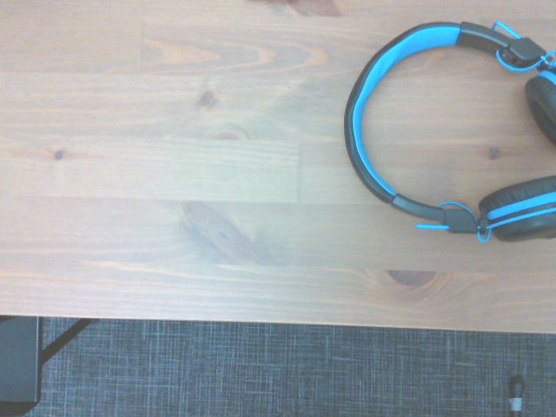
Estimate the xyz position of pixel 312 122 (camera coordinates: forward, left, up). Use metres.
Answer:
(0.385, -0.024, 0.060)

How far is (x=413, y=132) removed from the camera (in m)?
0.383

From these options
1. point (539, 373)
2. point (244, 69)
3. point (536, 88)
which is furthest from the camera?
point (539, 373)

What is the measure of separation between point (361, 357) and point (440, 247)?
2.668 feet

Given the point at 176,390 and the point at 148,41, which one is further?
the point at 176,390

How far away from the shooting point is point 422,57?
38.5 cm

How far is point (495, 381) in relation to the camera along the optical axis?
1119mm

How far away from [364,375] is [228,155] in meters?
0.873

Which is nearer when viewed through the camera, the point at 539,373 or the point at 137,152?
the point at 137,152

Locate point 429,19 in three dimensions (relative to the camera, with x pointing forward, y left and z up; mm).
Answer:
(386, -109, 134)

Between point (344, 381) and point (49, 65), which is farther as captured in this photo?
point (344, 381)

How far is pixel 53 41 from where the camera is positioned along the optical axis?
396 mm

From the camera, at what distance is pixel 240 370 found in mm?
1138

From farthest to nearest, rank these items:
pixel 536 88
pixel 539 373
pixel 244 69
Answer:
pixel 539 373
pixel 244 69
pixel 536 88

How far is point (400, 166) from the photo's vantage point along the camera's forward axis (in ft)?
1.254

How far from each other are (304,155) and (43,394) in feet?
3.411

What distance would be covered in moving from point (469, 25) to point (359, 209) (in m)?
0.143

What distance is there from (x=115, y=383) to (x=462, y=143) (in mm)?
1007

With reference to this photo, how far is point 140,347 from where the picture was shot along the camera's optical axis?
1.149m

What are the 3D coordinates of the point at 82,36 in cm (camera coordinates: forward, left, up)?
(39.5, 14.6, 12.5)

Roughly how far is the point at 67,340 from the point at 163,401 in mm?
259

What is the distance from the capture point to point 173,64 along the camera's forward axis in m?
0.391

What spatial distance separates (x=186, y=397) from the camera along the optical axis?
3.745ft
